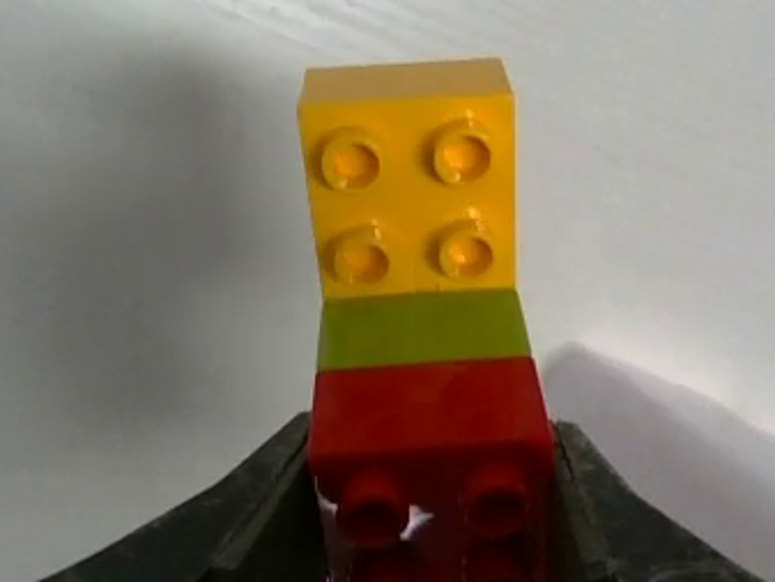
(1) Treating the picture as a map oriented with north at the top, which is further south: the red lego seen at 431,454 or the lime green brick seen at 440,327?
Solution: the red lego
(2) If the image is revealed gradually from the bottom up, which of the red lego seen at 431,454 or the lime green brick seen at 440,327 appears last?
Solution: the lime green brick
